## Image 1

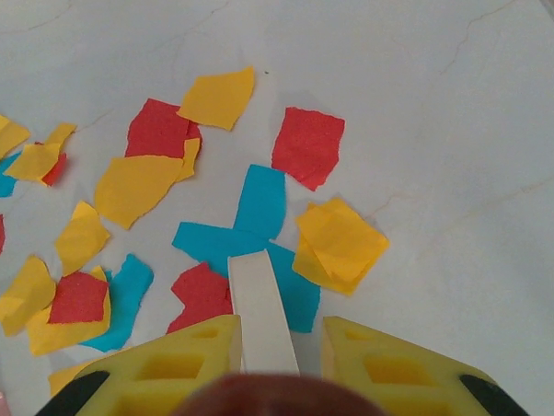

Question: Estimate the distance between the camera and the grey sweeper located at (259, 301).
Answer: approximately 16.8 cm

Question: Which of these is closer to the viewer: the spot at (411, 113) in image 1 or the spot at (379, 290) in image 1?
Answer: the spot at (379, 290) in image 1

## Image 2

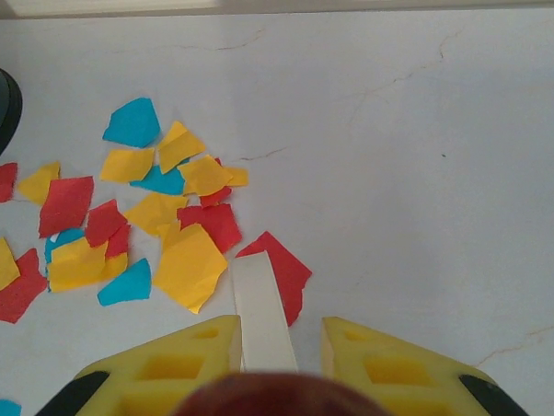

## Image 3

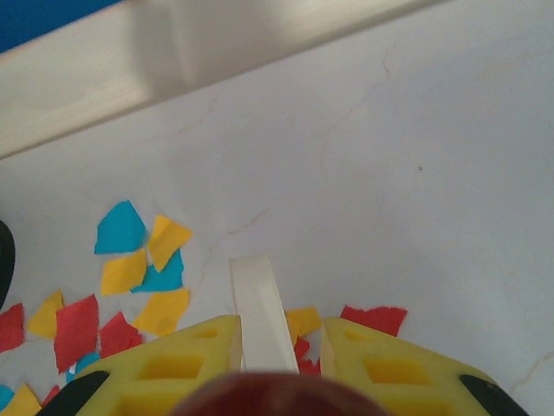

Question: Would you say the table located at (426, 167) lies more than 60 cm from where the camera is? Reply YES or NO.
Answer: NO

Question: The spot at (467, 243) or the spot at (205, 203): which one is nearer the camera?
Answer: the spot at (467, 243)

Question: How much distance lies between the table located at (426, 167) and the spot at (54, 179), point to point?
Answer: approximately 46.6 cm

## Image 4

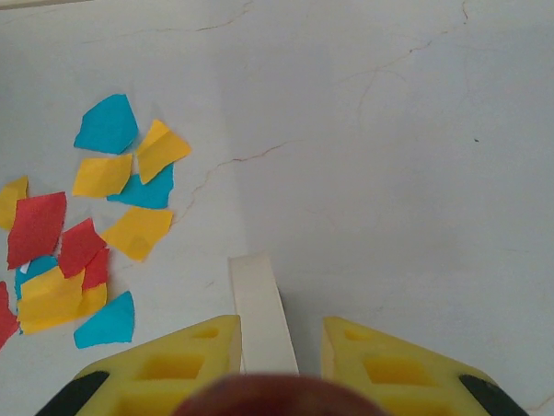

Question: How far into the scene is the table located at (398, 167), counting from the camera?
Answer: approximately 28.5 cm

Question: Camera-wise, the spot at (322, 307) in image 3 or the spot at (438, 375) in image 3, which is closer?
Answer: the spot at (438, 375) in image 3

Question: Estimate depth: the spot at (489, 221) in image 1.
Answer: approximately 25.7 cm

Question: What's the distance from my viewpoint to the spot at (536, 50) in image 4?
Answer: approximately 30.8 cm

